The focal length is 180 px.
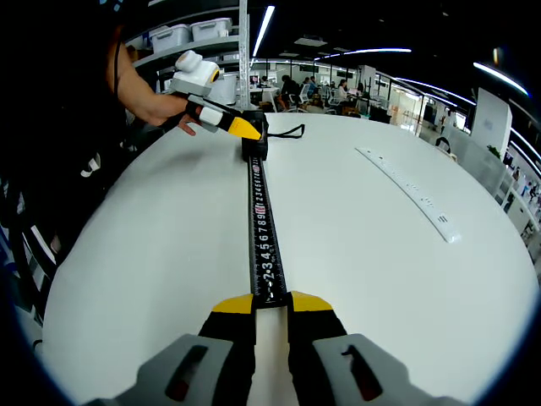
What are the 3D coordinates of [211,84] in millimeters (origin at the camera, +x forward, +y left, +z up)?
(240, 106, 214)

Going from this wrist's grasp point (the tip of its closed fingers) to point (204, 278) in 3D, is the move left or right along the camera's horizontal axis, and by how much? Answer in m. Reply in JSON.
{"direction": "left", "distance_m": 0.062}

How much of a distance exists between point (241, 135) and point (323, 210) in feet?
0.535

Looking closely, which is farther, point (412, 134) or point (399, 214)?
point (412, 134)

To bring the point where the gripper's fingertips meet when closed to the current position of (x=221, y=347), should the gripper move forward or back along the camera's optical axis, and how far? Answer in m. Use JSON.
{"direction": "back", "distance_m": 0.075}

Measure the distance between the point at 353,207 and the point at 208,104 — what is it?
0.851 ft

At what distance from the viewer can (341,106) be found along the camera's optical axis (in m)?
3.982

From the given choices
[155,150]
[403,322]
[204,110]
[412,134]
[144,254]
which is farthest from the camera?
[412,134]

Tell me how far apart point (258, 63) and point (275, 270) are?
6.706 meters

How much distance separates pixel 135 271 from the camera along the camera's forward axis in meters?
0.130

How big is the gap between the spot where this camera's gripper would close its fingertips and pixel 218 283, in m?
0.049

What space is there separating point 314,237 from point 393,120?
6257 mm

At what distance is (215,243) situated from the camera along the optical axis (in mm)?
165

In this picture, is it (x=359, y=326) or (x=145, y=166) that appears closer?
(x=359, y=326)

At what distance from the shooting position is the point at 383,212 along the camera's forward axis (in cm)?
19.8

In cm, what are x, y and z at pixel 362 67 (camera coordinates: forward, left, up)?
(405.2, -300.2, 477.4)

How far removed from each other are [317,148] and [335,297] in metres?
0.308

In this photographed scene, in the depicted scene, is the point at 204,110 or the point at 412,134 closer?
the point at 204,110

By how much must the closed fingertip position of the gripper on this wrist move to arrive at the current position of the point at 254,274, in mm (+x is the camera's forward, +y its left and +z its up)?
(4, 18, 12)

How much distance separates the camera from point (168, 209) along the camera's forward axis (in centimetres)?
20.3

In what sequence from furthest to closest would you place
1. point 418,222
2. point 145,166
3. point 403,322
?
point 145,166 > point 418,222 > point 403,322

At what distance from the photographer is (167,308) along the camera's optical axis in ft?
0.360

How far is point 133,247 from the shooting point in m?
0.153

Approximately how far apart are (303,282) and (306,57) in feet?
22.206

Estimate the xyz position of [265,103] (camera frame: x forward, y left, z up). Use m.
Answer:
(3.684, 0.195, 2.464)

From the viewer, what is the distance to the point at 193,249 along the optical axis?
15.8 centimetres

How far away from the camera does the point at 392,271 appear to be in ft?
0.441
